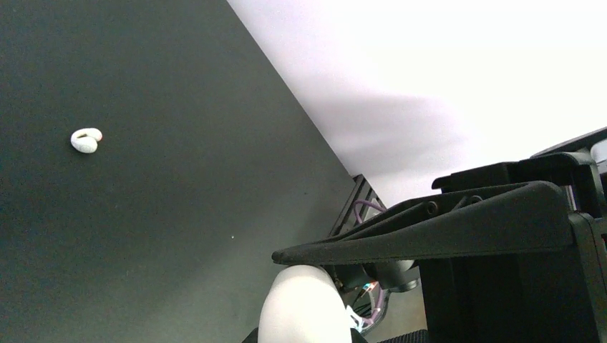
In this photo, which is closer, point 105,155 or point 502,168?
point 502,168

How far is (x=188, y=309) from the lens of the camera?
1.013 feet

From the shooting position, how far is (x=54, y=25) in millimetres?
335

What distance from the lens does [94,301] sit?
254 mm

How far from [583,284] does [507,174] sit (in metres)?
0.044

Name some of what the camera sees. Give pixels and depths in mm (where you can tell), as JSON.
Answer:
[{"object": "white rounded case", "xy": [304, 311]}, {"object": "white earbud", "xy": [86, 140], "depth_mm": 294}]

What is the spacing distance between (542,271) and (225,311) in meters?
0.313

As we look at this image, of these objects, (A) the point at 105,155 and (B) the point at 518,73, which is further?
(B) the point at 518,73

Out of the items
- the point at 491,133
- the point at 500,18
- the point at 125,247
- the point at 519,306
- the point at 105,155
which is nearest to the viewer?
the point at 519,306

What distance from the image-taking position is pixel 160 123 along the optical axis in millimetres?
385

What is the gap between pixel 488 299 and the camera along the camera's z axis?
0.404ft

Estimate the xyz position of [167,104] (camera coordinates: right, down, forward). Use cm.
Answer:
(-18.3, -9.1, 40.7)

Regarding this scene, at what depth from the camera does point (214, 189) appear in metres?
0.403

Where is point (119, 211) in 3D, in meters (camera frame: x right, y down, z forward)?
(-0.181, 0.036, 0.300)

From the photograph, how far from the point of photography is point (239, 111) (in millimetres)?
519

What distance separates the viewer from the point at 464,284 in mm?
131

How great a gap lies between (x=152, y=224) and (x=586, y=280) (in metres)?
0.333

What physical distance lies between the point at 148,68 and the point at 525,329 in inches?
18.11
